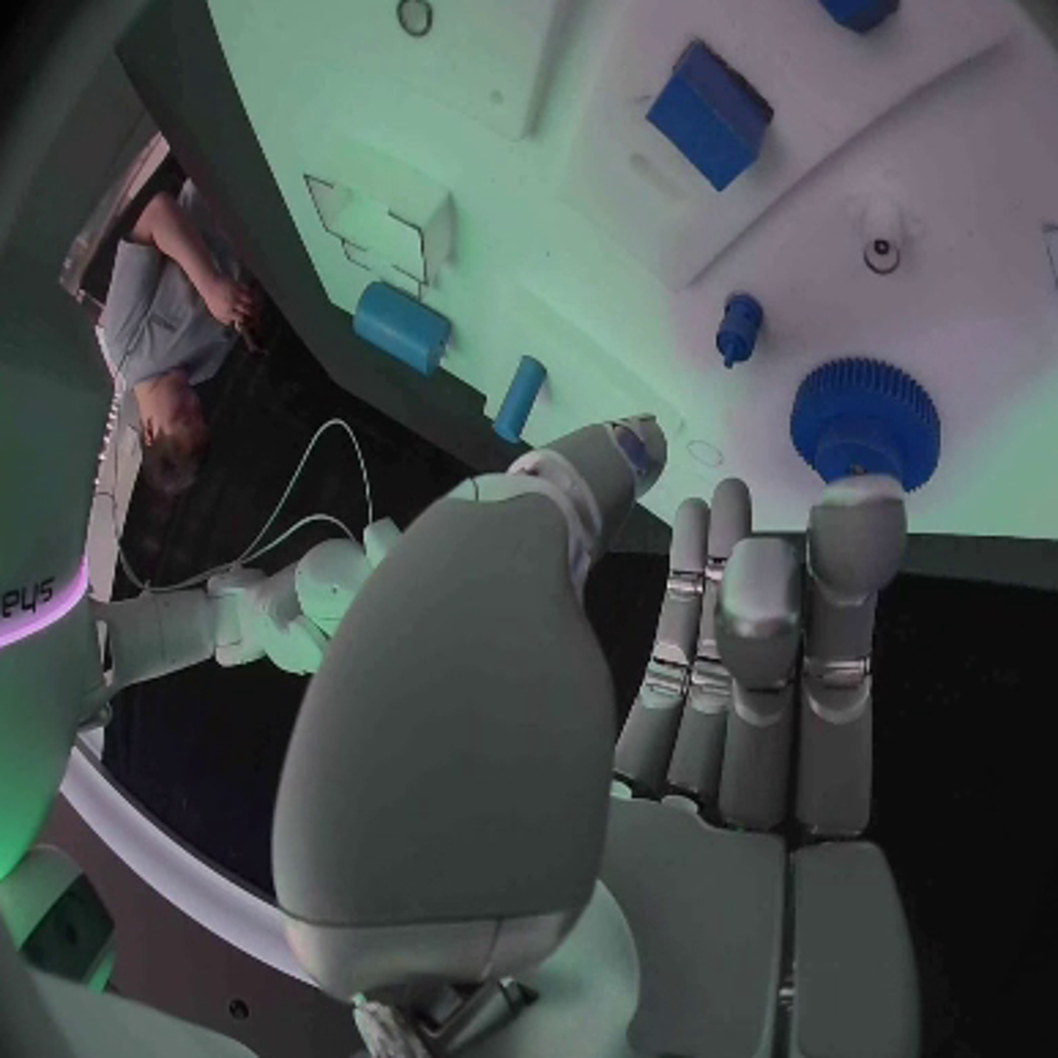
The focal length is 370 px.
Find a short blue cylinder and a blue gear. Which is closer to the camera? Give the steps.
Short blue cylinder: pixel (389, 318), depth ≈ 19.8 cm
Blue gear: pixel (854, 414), depth ≈ 11.1 cm
Depths: 11.1 < 19.8
Closer: blue gear
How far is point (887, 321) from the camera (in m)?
0.083
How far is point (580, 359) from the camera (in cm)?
18.9
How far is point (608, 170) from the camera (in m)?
0.085
